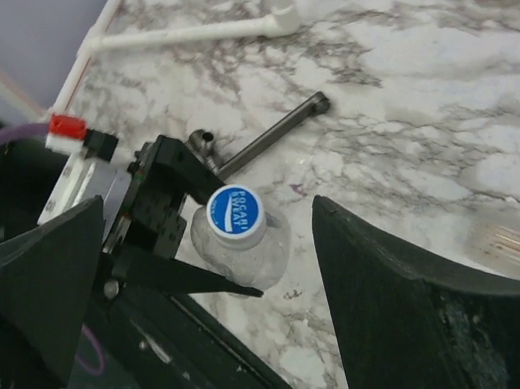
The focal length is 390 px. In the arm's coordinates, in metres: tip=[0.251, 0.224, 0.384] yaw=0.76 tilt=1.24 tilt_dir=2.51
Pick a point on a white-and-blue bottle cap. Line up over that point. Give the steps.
White-and-blue bottle cap: at (235, 210)
Spot straight below the gripper: (260, 222)
Error right in the image: about -0.013 m
Error up in the image: about 0.007 m
Image right, in the arm's axes = (cos(yaw), sin(yaw)) = (cos(0.76), sin(0.76)) = (0.725, 0.689)
Image up, in the arm's axes = (-sin(yaw), cos(yaw)) = (-0.689, 0.725)
Move = error right * image right + error up * image up = -0.013 * (0.725, 0.689) + 0.007 * (-0.689, 0.725) = (-0.014, -0.004) m
New position = tip + move = (0.251, 0.224) + (-0.014, -0.004) = (0.237, 0.220) m
Distance to move = sqrt((-0.014)^2 + (-0.004)^2) = 0.015 m
Lined up before moving (within 0.02 m)? 0.015 < 0.02, so yes
